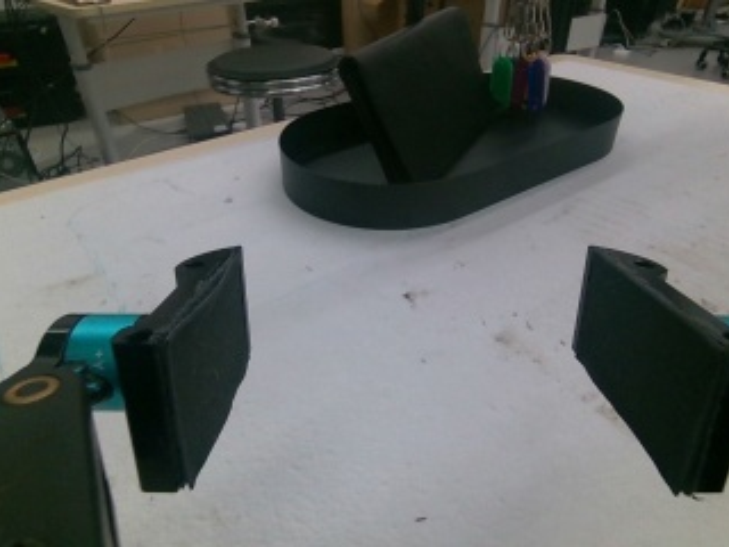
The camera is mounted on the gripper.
- the black wallet near [422, 96] depth value (metres): 0.344
- the black oval tray near [433, 206] z distance from camera (metres): 0.297
- distance from camera to the spot at pixel [192, 523] (metres): 0.159
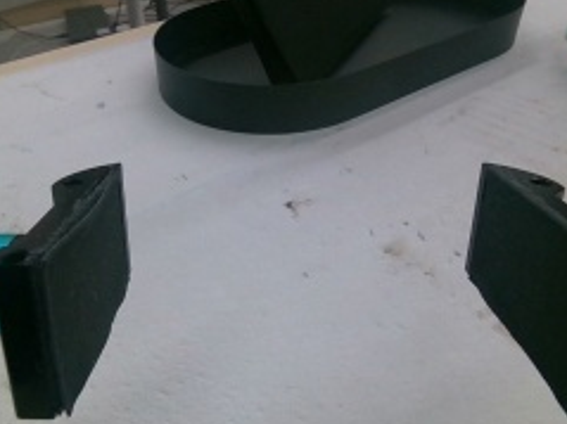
- the spot at pixel [257, 259] depth value (metres): 0.215
- the spot at pixel [511, 349] z distance from camera (metres): 0.182
- distance from camera to the tray near [368, 95] (metres): 0.302
